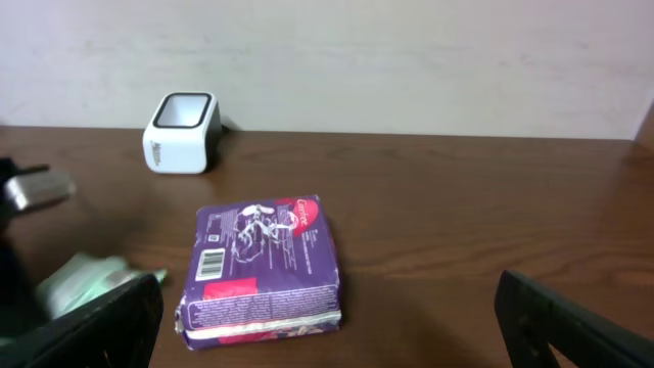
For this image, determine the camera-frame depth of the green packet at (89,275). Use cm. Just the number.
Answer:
26.7
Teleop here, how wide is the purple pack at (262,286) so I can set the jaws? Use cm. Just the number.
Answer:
10.5
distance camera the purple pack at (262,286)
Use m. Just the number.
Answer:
0.225
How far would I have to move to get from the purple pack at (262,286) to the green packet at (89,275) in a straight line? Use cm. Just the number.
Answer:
15.5
